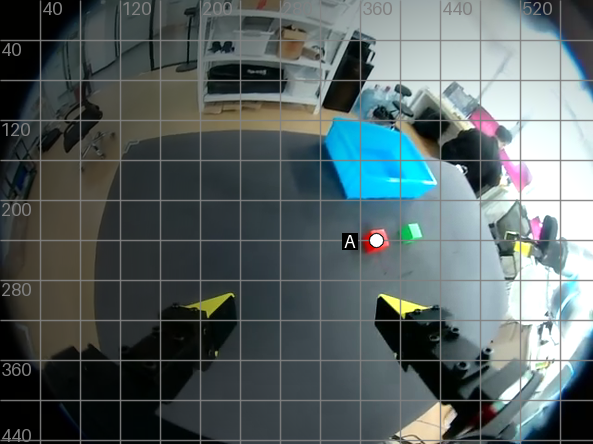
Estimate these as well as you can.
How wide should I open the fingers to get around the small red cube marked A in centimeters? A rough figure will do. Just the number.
4
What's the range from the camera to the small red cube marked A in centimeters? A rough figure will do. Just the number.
30
